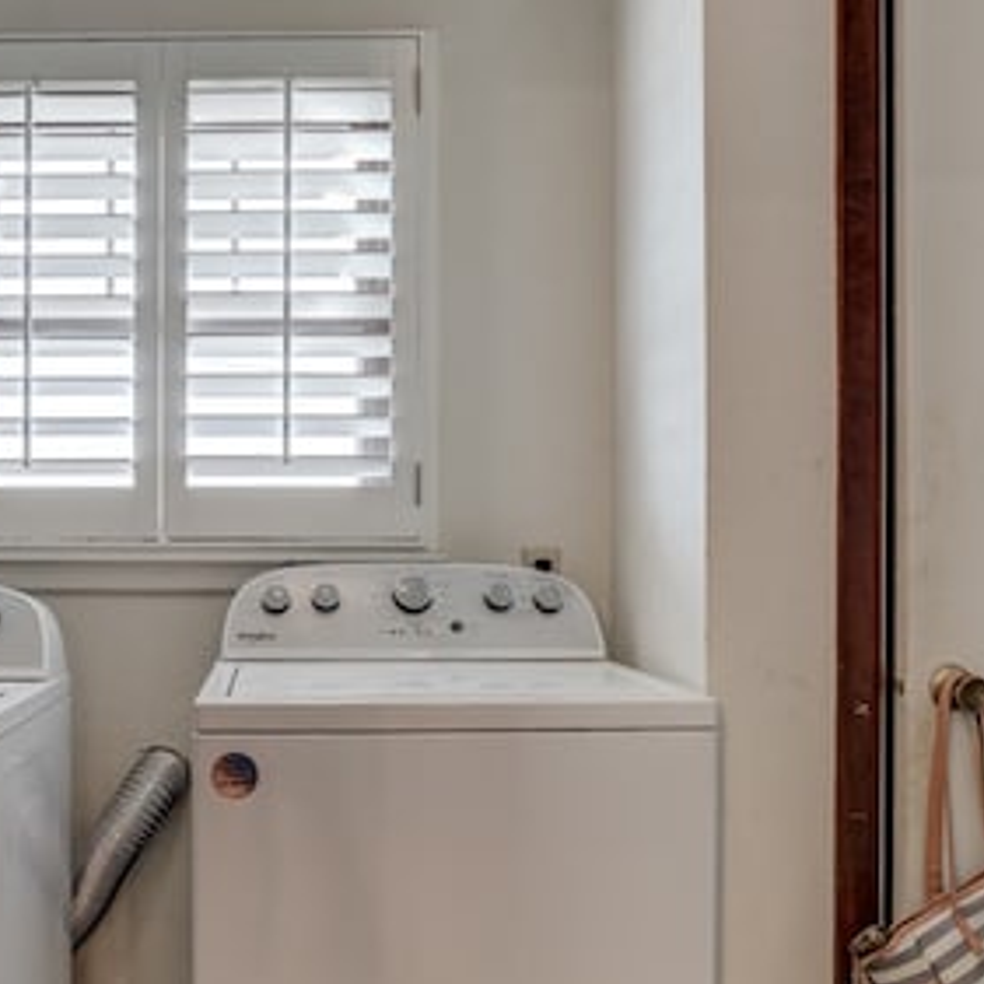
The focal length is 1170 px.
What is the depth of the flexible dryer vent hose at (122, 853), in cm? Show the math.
Endpoints: (182, 754), (68, 932)
Actual size ≈ 39.2 cm
Size in pixels = √((182 - 68)² + (932 - 754)²) = 211 px
Distance from the camera = focal length × actual size / size in pixels = 1170 × 39.2 / 211 = 217.4 cm
